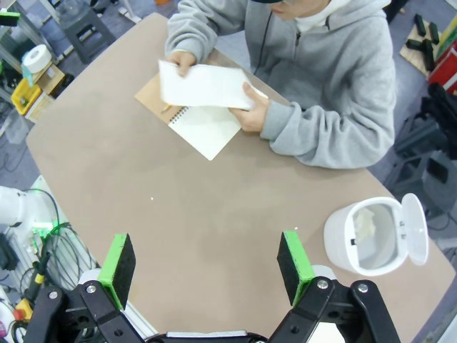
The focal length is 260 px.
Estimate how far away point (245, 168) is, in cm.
56.8
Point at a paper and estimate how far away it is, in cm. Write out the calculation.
Pixel: (208, 85)
Endpoints: (160, 82), (243, 89)
Apparent size = sqrt((243 - 160)**2 + (89 - 82)**2) = 83 px
Actual size ~ 17.9 cm
Depth = focal length * actual size / apparent size = 260 * 17.9 / 83 = 56.1 cm
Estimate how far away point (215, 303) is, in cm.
50.8
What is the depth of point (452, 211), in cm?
123.5
